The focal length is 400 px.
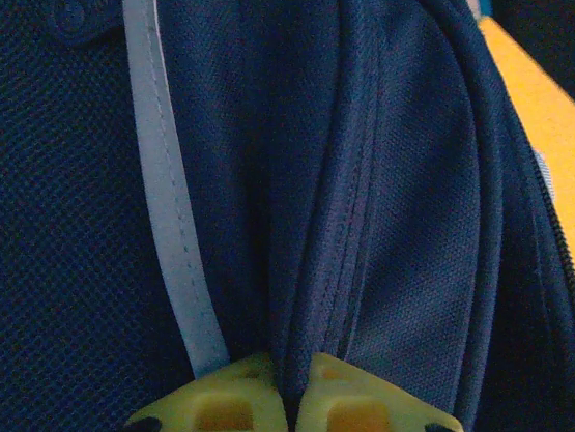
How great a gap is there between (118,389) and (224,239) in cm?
4.3

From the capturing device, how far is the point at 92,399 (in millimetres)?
92

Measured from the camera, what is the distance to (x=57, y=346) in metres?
0.093

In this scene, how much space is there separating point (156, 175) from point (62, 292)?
3.8cm

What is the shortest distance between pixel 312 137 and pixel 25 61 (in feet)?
0.276

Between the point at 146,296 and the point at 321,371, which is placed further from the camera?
the point at 146,296

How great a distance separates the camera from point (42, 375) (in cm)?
9.2

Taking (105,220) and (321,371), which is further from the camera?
(105,220)

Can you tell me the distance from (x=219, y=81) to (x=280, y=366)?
0.067 m

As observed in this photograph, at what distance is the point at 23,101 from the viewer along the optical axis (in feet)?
0.348

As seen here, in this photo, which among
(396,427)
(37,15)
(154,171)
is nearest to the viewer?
(396,427)

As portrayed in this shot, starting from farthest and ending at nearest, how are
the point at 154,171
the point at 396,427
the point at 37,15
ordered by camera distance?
the point at 37,15
the point at 154,171
the point at 396,427

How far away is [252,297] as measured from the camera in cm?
9.4

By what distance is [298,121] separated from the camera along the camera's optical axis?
0.279ft

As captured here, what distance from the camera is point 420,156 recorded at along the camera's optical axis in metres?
0.102

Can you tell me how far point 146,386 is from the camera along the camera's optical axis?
0.308ft

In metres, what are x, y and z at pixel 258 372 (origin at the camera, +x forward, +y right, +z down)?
(0.078, -0.006, 0.031)

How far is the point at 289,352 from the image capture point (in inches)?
3.01

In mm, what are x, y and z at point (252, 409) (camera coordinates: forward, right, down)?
(67, -6, 33)

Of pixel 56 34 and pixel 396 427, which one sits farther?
pixel 56 34

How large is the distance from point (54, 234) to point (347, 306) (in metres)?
0.073

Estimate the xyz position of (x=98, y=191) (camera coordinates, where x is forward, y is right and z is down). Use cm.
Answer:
(10.2, -4.8, -0.6)

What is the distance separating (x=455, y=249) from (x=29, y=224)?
10.4cm
